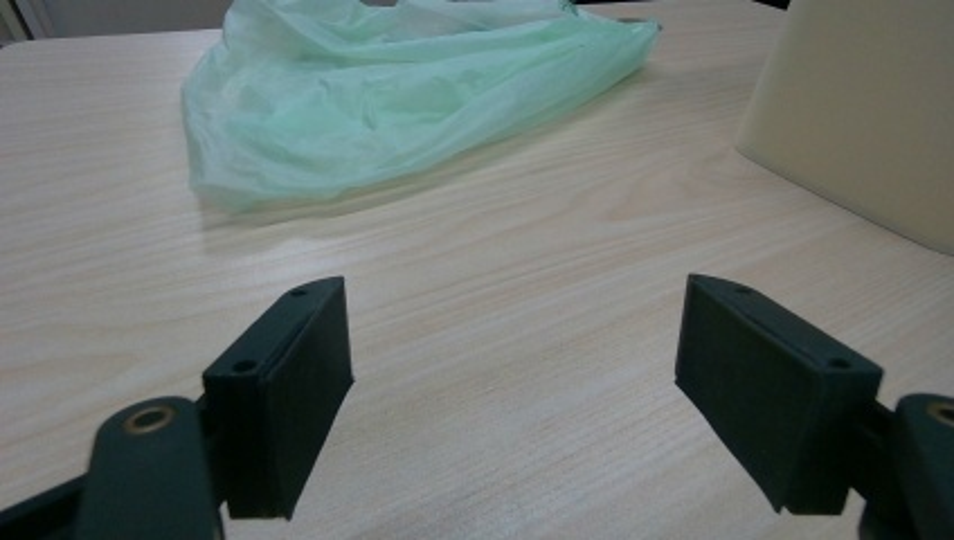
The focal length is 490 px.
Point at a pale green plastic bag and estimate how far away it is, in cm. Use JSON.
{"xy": [345, 91], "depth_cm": 28.3}
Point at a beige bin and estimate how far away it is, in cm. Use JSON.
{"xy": [849, 115], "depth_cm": 24.7}
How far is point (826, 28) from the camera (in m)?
0.240
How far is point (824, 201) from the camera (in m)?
0.270
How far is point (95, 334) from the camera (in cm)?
16.7
